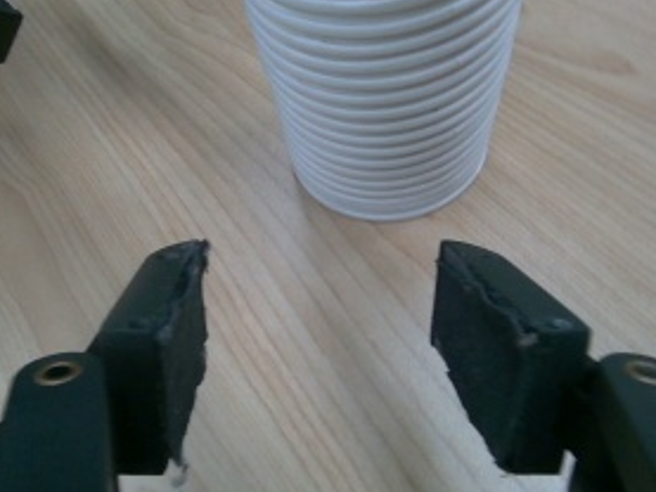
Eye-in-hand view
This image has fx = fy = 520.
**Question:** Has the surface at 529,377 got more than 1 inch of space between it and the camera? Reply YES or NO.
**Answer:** YES

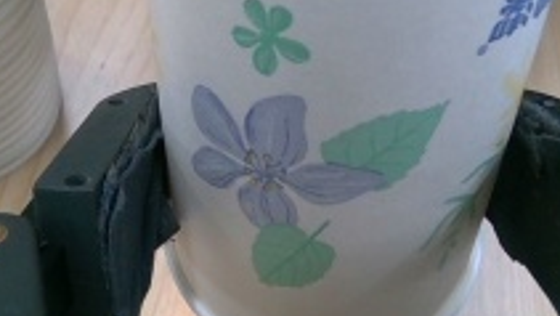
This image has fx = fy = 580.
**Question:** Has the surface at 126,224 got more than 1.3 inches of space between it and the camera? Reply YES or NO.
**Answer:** YES

